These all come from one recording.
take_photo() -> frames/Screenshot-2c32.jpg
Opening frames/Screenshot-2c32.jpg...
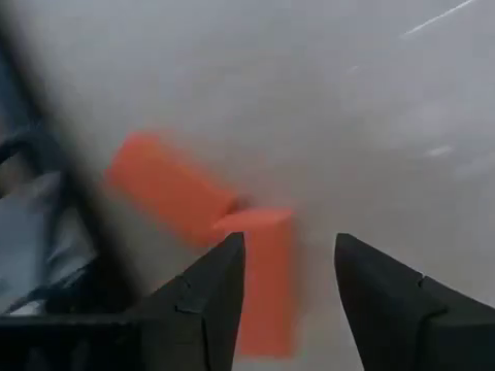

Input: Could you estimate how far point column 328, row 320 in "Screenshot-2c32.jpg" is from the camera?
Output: Around 178 mm.
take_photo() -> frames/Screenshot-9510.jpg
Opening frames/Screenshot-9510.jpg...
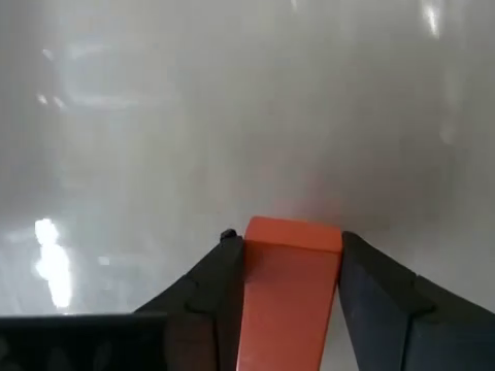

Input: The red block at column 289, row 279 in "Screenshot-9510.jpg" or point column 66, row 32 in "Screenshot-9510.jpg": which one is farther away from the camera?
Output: Point column 66, row 32 in "Screenshot-9510.jpg".
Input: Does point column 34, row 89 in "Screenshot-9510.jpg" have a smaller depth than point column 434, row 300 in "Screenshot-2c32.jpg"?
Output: No.
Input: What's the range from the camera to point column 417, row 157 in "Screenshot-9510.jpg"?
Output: Around 103 mm.
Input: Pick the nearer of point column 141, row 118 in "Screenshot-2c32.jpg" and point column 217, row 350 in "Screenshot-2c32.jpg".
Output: Point column 217, row 350 in "Screenshot-2c32.jpg".
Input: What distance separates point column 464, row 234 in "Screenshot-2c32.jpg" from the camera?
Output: Around 158 mm.
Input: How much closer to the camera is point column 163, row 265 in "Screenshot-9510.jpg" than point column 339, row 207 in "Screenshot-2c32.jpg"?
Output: 22 mm.
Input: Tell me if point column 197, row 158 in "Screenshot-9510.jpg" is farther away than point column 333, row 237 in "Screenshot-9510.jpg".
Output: Yes.
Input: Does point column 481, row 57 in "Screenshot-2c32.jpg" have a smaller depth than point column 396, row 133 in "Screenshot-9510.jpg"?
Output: No.
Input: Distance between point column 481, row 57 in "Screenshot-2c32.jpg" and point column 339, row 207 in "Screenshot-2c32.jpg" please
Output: Around 93 mm.
